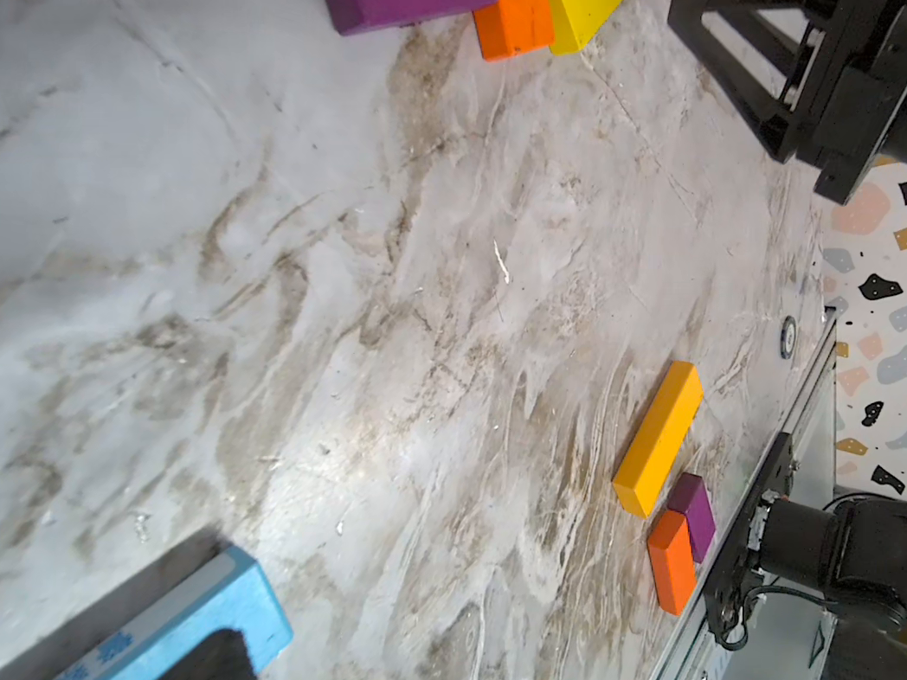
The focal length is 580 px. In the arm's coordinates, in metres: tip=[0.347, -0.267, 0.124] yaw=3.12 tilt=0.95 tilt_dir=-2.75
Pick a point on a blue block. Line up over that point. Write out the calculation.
Blue block: at (116, 675)
Where the gripper would land: (231, 486)
Gap right in the image ≈ -0.033 m
Gap up in the image ≈ -0.028 m
Image right, in the arm's axes = (cos(yaw), sin(yaw)) = (cos(3.12), sin(3.12)) = (-1.000, 0.022)
Image up, in the arm's axes = (-sin(yaw), cos(yaw)) = (-0.022, -1.000)
Move = gap right × image right + gap up × image up = -0.033 × (-1.000, 0.022) + (-0.028) × (-0.022, -1.000) = (0.034, 0.027) m
New position = tip + move = (0.347, -0.267) + (0.034, 0.027) = (0.381, -0.240) m
Distance to move = √(0.034² + 0.027²) = 0.043 m
Lined up to begin with (within 0.02 m)? 0.043 ≥ 0.02, so no
